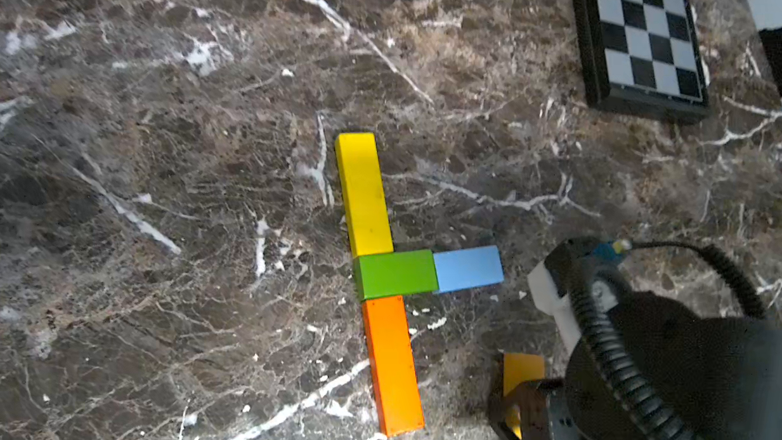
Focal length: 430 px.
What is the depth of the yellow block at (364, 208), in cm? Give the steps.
Physical size ≈ 8.9 cm
Endpoints: (353, 133), (372, 253)
Apparent size = √((372 - 353)² + (253 - 133)²) = 121 px
Depth = focal length · physical size / apparent size = 430 · 8.9 / 121 = 31.6 cm
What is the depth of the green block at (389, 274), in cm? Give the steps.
Physical size ≈ 6.3 cm
Endpoints: (355, 278), (435, 269)
Apparent size = √((435 - 355)² + (278 - 269)²) = 81 px
Depth = focal length · physical size / apparent size = 430 · 6.3 / 81 = 33.4 cm
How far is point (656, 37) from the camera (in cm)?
45.0
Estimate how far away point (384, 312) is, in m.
0.311
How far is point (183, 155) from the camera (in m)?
0.302
